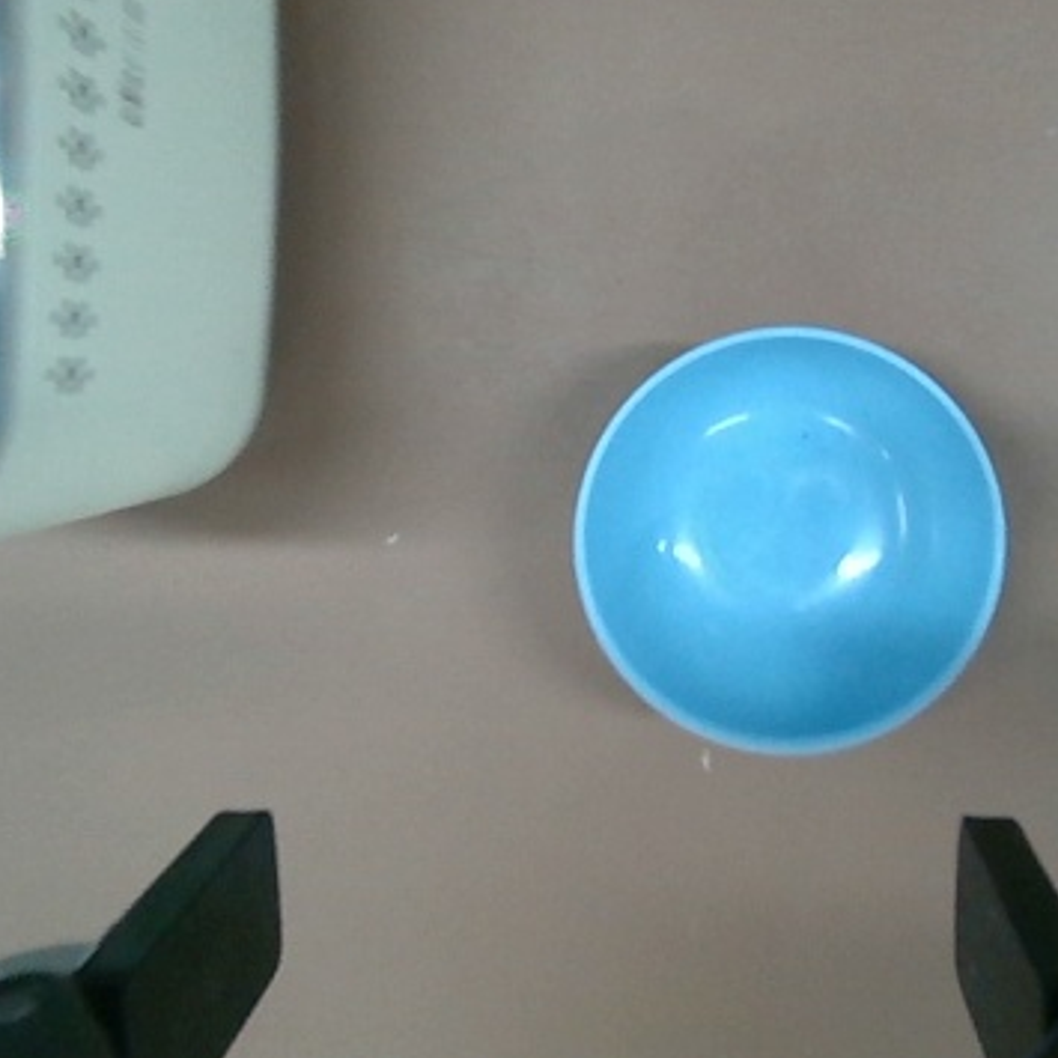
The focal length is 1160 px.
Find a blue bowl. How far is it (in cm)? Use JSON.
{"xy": [788, 523], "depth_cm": 39.8}
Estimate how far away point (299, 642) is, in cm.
42.0
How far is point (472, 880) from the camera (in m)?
0.426
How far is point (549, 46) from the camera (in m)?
0.404
